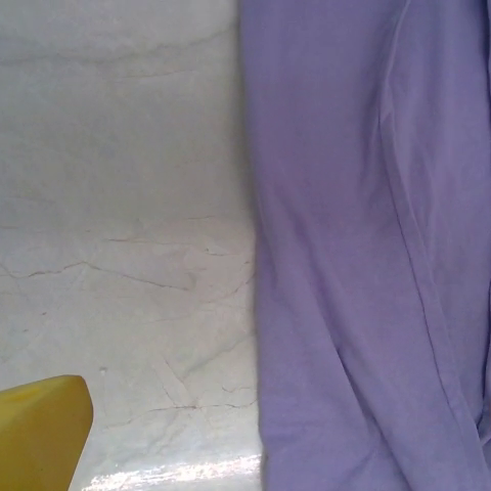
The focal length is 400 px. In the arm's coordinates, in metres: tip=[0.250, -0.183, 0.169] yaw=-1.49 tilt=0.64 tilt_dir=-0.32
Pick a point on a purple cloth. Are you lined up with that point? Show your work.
Purple cloth: at (420, 138)
Spot straight below the gripper: (218, 339)
Gap right in the image: about 0.138 m
Gap up in the image: about 0.134 m
Image right, in the arm's axes = (cos(yaw), sin(yaw)) = (cos(-1.49), sin(-1.49)) = (0.081, -0.997)
Image up, in the arm's axes = (-sin(yaw), cos(yaw)) = (0.997, 0.081)
Move = gap right * image right + gap up * image up = 0.138 * (0.081, -0.997) + 0.134 * (0.997, 0.081) = (0.145, -0.127) m
Goal = tip + move = (0.250, -0.183) + (0.145, -0.127) = (0.395, -0.310) m
Distance to move = sqrt(0.145^2 + (-0.127)^2) = 0.193 m
Lined up (within 0.02 m)? 0.193 >= 0.02, so no
